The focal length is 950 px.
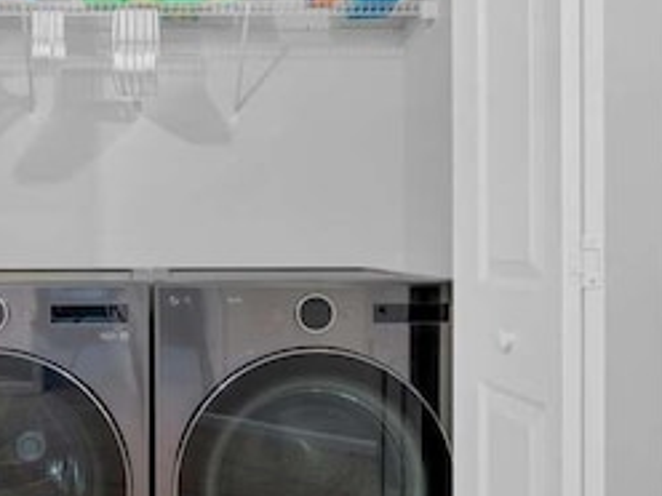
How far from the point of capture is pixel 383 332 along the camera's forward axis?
6.76 ft

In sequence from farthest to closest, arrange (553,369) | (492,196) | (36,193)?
1. (36,193)
2. (492,196)
3. (553,369)

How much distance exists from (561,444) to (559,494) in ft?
0.26

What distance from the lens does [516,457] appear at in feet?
5.49

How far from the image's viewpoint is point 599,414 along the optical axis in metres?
1.52

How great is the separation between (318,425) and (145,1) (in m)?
1.12

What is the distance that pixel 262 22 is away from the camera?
2616 mm

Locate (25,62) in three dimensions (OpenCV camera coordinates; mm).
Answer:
(-842, -514, 2514)

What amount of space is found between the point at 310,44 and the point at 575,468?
1.53 m

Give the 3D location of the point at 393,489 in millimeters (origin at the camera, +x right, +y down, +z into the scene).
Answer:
(123, 510, 2065)

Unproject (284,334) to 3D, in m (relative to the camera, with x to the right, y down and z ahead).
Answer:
(-0.10, 0.18, 2.01)

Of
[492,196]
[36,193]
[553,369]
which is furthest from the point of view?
[36,193]

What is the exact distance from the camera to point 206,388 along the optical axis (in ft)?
6.48

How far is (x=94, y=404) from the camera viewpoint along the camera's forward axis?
75.4 inches

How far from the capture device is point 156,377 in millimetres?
1960

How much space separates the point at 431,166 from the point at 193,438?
954 millimetres

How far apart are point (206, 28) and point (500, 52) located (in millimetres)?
1103

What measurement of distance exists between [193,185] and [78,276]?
18.7 inches

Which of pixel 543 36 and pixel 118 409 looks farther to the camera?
pixel 118 409

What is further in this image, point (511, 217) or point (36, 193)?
point (36, 193)

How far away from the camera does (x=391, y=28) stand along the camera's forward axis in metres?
2.70

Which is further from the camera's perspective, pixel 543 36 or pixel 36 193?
pixel 36 193

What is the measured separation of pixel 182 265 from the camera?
263 centimetres
